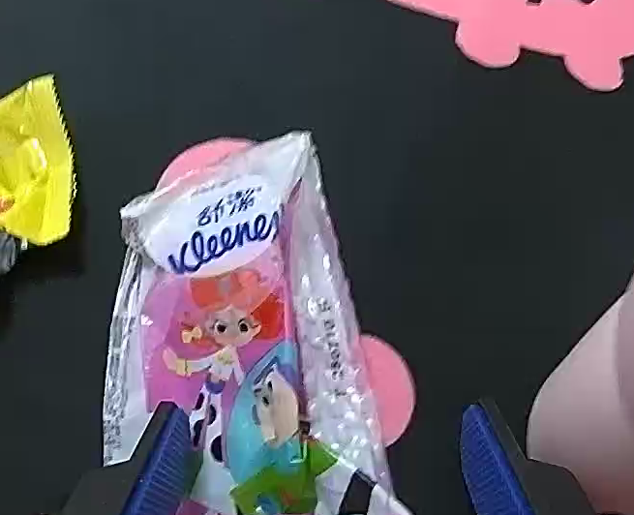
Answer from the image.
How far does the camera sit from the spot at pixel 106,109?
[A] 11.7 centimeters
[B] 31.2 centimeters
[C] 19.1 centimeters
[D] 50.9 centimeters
C
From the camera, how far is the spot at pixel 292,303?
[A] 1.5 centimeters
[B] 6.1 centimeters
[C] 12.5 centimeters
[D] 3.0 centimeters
C
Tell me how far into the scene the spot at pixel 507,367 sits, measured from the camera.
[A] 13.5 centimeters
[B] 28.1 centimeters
A
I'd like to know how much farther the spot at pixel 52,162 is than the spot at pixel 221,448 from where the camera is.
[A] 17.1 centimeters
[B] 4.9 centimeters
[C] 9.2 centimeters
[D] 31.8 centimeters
B
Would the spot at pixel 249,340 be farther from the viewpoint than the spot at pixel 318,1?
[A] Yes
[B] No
B
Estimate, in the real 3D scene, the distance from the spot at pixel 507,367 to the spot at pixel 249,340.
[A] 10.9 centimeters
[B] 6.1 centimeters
B
